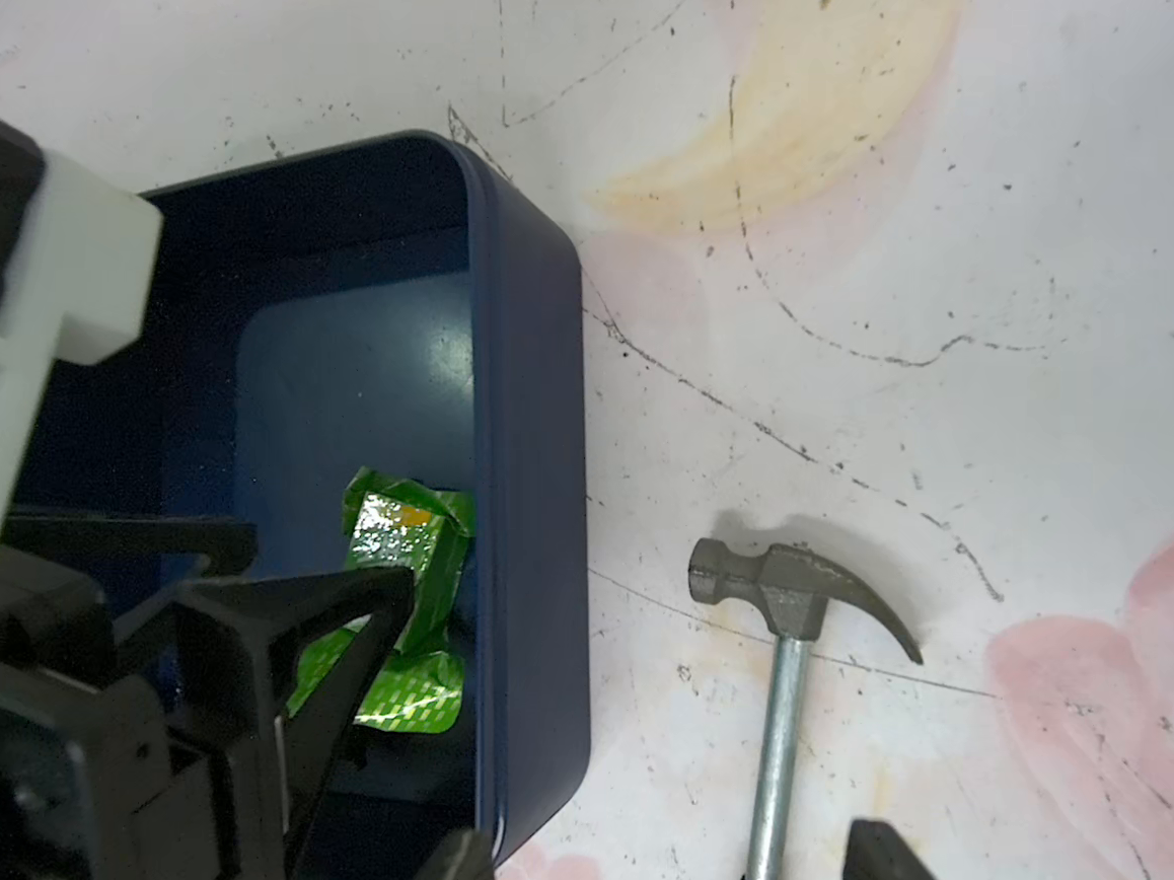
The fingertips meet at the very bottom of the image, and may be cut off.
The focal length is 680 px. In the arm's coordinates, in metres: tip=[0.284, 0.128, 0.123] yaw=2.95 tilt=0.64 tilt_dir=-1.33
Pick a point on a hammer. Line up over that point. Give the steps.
Hammer: pixel (783, 579)
Going straight down, the gripper lands at: (772, 715)
Error right in the picture ≈ 0.005 m
Error up in the picture ≈ 0.034 m
Picture right, in the arm's axes = (cos(yaw), sin(yaw)) = (cos(2.95), sin(2.95)) = (-0.982, 0.190)
Picture up, in the arm's axes = (-sin(yaw), cos(yaw)) = (-0.190, -0.982)
Move = error right × picture right + error up × picture up = 0.005 × (-0.982, 0.190) + 0.034 × (-0.190, -0.982) = (-0.011, -0.032) m
Goal = tip + move = (0.284, 0.128) + (-0.011, -0.032) = (0.273, 0.096) m
Length of the move = √((-0.011)² + (-0.032)²) = 0.034 m
Already lined up (within 0.02 m)? 0.034 ≥ 0.02, so no
